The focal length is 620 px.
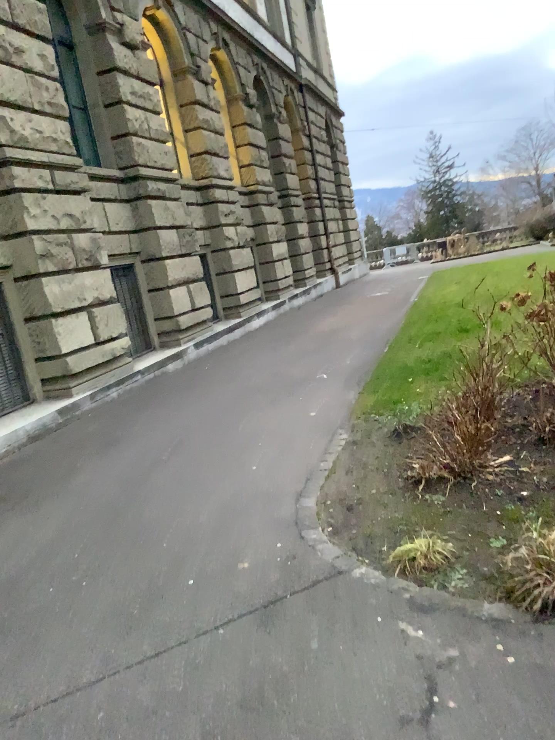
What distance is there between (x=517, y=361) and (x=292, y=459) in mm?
1792

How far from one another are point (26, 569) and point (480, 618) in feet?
8.30

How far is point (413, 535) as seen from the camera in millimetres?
3170

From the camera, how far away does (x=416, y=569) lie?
2.84m

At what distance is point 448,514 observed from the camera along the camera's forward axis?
3309 mm

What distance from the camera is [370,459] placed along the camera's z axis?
173 inches

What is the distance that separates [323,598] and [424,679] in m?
0.68

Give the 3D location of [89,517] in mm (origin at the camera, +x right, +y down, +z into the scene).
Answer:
(-1274, 1062, 4203)

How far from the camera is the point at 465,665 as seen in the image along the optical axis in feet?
7.13

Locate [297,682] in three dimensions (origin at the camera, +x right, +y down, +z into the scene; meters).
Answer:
(0.08, 1.16, 2.23)

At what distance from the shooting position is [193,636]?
2.63 metres

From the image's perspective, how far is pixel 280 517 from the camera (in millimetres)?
3717

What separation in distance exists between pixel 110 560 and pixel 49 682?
3.42ft

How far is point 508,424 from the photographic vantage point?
3.88m

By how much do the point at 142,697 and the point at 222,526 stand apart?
4.74ft

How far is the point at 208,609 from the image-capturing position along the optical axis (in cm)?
281

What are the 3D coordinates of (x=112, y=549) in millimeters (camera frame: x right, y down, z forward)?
(-970, 1112, 3652)
